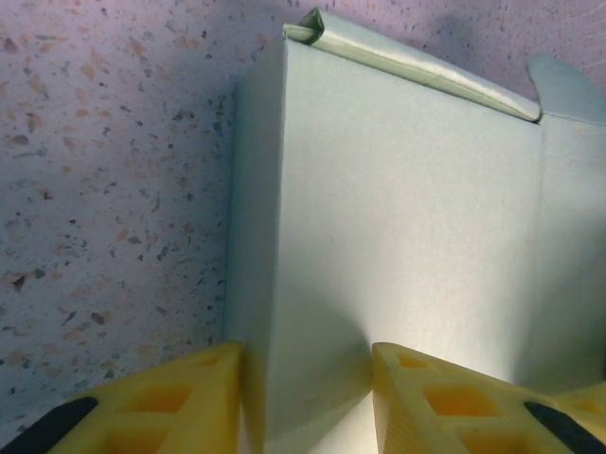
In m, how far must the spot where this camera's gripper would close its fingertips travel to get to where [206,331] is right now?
0.034

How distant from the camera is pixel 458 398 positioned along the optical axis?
70 millimetres

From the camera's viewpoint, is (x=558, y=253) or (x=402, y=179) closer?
(x=402, y=179)

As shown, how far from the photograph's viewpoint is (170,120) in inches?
4.00

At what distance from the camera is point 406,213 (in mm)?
103

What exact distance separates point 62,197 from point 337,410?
0.084 metres

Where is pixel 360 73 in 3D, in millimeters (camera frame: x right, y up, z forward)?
(15, 39, 94)

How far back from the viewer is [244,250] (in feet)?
0.325

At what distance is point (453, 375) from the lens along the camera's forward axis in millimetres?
71

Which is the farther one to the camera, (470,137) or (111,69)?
(470,137)

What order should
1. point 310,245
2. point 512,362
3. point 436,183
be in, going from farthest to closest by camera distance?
1. point 512,362
2. point 436,183
3. point 310,245

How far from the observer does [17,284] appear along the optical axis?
8.2 cm

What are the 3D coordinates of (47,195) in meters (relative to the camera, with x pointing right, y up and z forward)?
(-0.059, 0.007, 0.085)

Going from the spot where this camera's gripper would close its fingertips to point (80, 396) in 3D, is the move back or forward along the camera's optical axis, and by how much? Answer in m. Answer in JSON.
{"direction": "back", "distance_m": 0.028}

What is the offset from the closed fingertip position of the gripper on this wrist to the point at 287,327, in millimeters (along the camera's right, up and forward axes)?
(-5, 12, -11)

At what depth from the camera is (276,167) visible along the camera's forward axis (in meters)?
0.083

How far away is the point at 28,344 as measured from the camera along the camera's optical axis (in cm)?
8.3

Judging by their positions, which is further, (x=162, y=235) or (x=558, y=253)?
(x=558, y=253)

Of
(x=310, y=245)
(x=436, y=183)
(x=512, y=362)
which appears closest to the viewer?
(x=310, y=245)

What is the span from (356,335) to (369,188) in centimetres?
3.8

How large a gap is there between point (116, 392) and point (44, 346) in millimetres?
33

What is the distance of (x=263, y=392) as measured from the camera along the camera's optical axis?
0.081 metres

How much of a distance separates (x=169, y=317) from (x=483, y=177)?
11.0cm

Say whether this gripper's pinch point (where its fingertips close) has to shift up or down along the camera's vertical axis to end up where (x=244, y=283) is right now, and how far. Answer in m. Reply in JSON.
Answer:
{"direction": "up", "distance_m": 0.019}

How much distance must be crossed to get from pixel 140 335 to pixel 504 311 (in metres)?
0.126

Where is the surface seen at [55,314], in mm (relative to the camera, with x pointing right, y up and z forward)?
(-59, -21, 86)

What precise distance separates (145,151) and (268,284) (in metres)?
0.050
